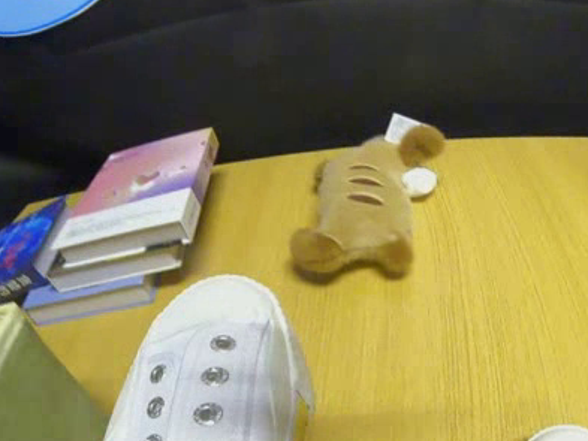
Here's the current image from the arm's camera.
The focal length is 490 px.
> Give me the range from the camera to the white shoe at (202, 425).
Approximately 5.4 in.
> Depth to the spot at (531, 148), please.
Approximately 24.5 in.
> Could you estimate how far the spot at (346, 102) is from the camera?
Approximately 29.3 in.
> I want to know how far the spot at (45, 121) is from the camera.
Approximately 31.4 in.
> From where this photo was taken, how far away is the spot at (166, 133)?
Approximately 31.6 in.
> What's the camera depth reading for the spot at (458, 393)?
Approximately 12.9 in.
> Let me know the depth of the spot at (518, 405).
Approximately 12.1 in.
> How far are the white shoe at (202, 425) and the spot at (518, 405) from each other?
Approximately 10.6 in.
